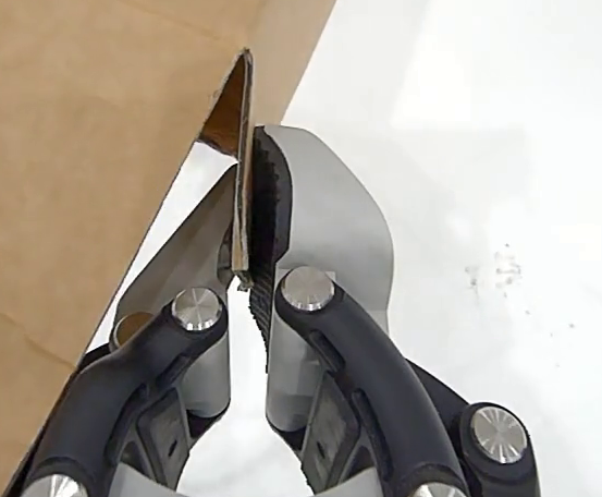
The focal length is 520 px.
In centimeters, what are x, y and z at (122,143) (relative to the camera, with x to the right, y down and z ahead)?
(-2.8, -1.5, 7.6)

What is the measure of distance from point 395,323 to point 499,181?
0.261 feet

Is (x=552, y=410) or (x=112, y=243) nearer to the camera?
(x=112, y=243)

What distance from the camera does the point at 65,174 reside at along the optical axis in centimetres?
7.7

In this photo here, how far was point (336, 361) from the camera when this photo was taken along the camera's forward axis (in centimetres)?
7.7

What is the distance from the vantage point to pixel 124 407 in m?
0.074

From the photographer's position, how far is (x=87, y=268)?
81mm

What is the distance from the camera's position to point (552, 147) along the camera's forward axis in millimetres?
234

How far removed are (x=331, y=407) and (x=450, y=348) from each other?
17.8 centimetres

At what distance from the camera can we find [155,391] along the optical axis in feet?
0.253

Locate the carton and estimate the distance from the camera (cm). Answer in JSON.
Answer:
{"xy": [36, 32], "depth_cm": 7.5}

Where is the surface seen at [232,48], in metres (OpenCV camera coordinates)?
(-0.012, -0.031, 0.078)

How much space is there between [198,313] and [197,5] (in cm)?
4.9

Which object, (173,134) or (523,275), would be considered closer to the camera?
(173,134)

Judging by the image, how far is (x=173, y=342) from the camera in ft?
0.263

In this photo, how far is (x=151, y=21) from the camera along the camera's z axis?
7.7 cm

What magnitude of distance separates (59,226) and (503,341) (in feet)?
0.688
